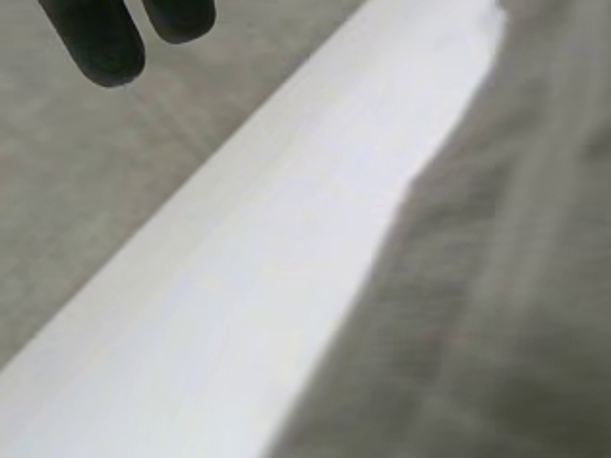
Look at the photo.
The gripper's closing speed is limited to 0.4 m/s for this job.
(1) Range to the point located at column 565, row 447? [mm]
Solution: 222
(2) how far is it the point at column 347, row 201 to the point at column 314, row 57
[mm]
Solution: 348
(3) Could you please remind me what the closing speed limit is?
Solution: 0.4 m/s
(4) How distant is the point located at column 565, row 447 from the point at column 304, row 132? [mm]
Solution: 407
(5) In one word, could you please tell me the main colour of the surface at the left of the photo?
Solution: Grey
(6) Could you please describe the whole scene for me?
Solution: A broad, bright white band runs diagonally across a blurry close-up view. There is a plain, dull-coloured surface to its left and a streaky, fabric-like area to its right. Two dark gripper fingertips show at the top left.
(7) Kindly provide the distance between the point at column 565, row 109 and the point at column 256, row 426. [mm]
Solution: 204
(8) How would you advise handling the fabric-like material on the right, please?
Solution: Pinch a fold gently and lift slowly.
